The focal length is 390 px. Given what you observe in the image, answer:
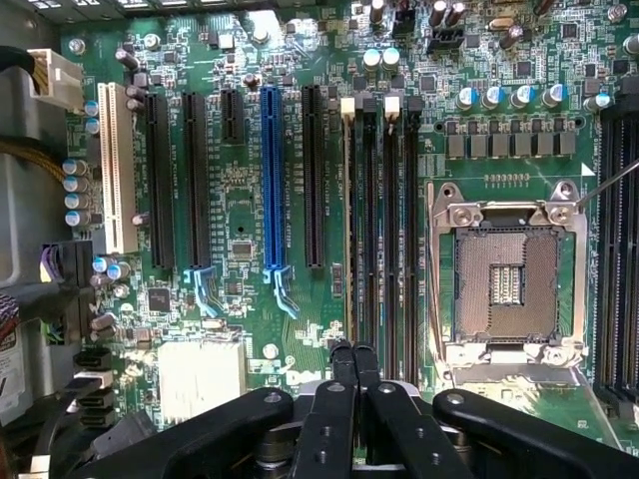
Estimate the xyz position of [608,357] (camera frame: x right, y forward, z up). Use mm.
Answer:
(144, 193, -57)

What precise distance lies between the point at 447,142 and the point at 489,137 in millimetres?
20

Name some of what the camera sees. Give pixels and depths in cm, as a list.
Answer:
- open processor socket (504, 270): 19.6 cm

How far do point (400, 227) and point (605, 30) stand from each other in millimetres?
134

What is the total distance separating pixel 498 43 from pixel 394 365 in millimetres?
168

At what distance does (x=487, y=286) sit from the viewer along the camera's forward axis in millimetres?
196

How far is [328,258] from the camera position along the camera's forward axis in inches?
8.05

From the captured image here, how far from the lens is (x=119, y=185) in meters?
0.196

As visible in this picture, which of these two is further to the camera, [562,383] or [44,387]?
[44,387]

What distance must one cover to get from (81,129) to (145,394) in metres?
0.150

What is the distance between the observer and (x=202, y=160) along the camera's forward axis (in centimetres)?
20.5

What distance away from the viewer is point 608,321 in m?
0.192

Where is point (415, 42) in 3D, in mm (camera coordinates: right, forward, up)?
(48, 193, 100)

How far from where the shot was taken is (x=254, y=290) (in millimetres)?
209

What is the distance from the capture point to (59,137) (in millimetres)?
211

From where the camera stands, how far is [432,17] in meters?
0.187

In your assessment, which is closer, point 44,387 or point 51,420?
point 51,420
